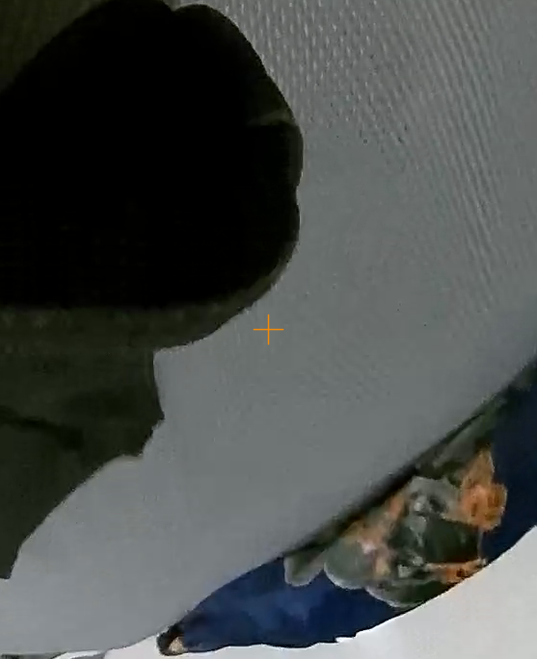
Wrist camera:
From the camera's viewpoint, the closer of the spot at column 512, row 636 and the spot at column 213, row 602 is the spot at column 512, row 636.
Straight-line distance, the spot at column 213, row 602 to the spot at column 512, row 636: 0.396 meters.
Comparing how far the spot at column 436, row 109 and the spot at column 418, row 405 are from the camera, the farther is the spot at column 418, row 405.
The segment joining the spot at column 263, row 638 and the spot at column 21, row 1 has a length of 0.769 meters.
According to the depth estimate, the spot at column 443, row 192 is 0.287 meters from the camera.
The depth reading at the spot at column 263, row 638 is 0.717 meters.
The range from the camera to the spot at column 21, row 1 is 0.147 meters.
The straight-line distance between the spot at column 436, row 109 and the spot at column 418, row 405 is 0.278 meters.
